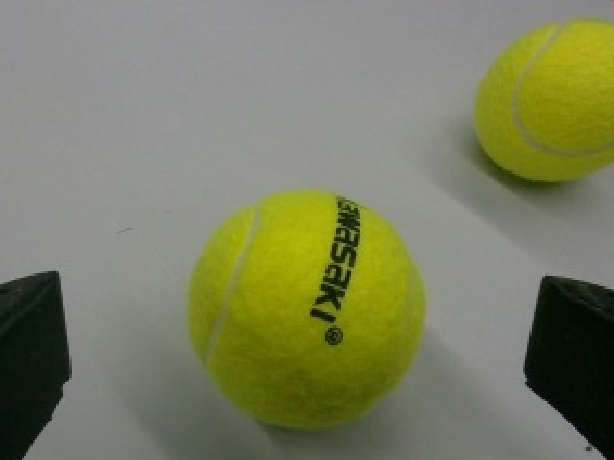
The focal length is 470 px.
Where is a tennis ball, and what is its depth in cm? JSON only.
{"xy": [309, 296], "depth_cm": 10.4}
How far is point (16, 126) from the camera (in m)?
0.217
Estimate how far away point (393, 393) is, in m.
0.161
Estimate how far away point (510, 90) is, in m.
0.189
